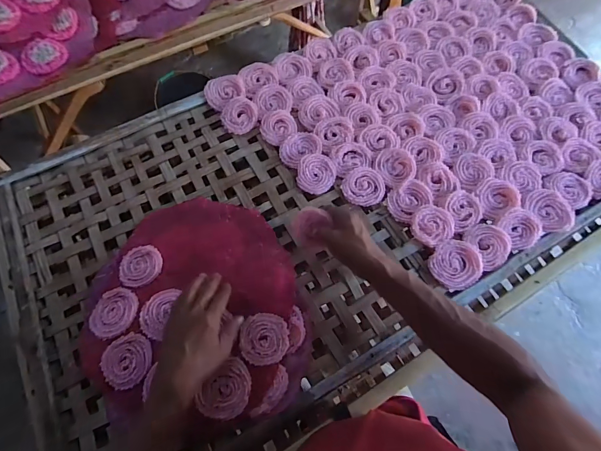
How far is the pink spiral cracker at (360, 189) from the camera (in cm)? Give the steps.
Opposite edges: (340, 186), (385, 186)
True size: about 8.2 cm
Size in pixels = 385 - 340 = 45 px
Focal length: about 330 px
Distance from the camera = focal length * true size / size in pixels = 330 * 8.2 / 45 = 60.1 cm
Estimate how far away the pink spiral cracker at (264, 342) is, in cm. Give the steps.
Opposite edges: (264, 312), (264, 365)
True size: about 8.1 cm
Size in pixels = 365 - 312 = 53 px
Distance from the camera = focal length * true size / size in pixels = 330 * 8.1 / 53 = 50.4 cm
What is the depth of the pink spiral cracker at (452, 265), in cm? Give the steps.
Opposite edges: (440, 244), (471, 285)
True size: about 8.5 cm
Size in pixels = sqrt((471 - 440)^2 + (285 - 244)^2) = 51 px
Distance from the camera = focal length * true size / size in pixels = 330 * 8.5 / 51 = 55.0 cm
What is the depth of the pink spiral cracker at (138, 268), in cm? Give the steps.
Opposite edges: (119, 266), (162, 266)
True size: about 7.2 cm
Size in pixels = 162 - 119 = 43 px
Distance from the camera = focal length * true size / size in pixels = 330 * 7.2 / 43 = 55.3 cm
